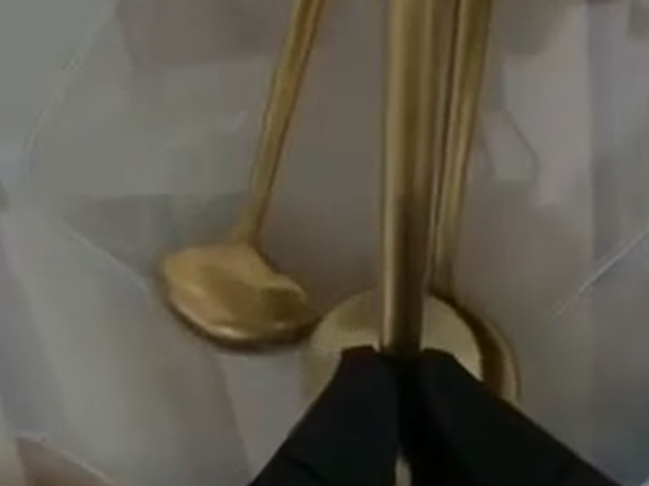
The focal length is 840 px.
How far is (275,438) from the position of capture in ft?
0.732

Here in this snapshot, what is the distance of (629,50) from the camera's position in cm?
16.3

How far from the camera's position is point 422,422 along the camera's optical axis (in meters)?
0.088

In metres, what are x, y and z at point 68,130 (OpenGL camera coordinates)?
(-0.057, 0.025, -0.188)

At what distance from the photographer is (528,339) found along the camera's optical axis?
0.647ft

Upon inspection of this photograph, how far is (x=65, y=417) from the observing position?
23.0 cm

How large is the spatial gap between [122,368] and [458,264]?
9.2 cm

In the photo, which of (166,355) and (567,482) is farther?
(166,355)

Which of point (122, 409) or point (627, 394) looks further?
point (122, 409)

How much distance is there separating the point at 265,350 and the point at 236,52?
2.67 inches

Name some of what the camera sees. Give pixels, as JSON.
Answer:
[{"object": "gold spoon", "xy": [407, 89]}]

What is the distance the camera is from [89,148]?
0.622ft

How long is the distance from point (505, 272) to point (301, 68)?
6.5 centimetres

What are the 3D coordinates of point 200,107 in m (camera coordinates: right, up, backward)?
(-0.027, 0.029, -0.181)

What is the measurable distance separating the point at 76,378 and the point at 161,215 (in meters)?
0.058

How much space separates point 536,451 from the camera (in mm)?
75

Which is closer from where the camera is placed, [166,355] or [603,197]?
[603,197]

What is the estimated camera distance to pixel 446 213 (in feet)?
0.604
